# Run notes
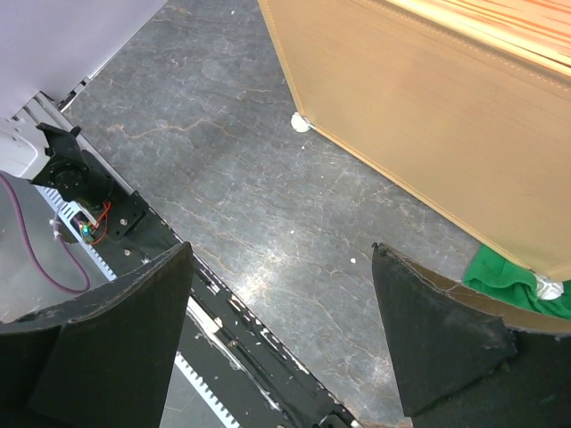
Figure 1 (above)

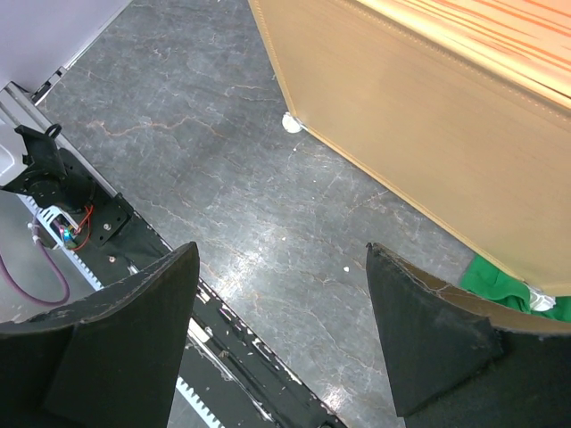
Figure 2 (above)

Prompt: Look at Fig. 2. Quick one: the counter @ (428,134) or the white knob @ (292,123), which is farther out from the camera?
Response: the white knob

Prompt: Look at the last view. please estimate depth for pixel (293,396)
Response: 452 mm

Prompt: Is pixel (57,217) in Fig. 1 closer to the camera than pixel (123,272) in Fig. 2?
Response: no

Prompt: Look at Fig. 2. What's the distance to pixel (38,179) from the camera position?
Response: 448 mm

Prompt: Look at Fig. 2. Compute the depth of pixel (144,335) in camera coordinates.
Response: 92 mm

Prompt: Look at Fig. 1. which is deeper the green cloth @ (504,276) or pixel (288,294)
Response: pixel (288,294)

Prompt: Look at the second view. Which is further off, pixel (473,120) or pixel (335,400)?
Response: pixel (335,400)

